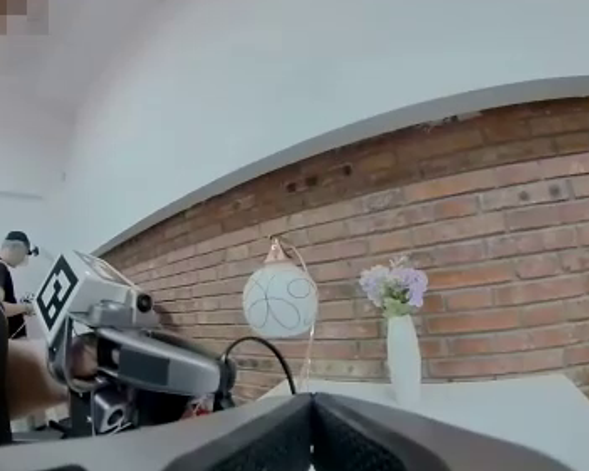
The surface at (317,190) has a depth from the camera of 78.8 cm.
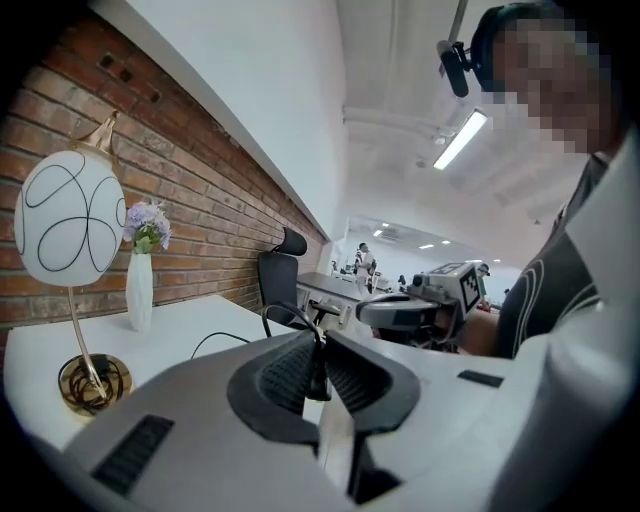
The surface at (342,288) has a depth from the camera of 173.6 cm.
